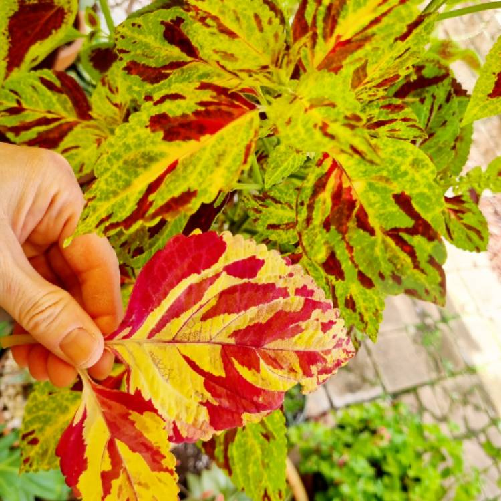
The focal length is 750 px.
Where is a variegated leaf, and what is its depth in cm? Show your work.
Location: (225, 332)
Endpoints: (107, 345), (341, 322)
Span in pixels = √((341 - 107)² + (345 - 322)²) = 235 px
Physical span ≈ 11.0 cm
Depth = focal length · physical span / span in pixels = 750 · 11.0 / 235 = 35.1 cm
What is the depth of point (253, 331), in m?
0.352
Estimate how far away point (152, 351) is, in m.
0.362
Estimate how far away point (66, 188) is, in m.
0.454
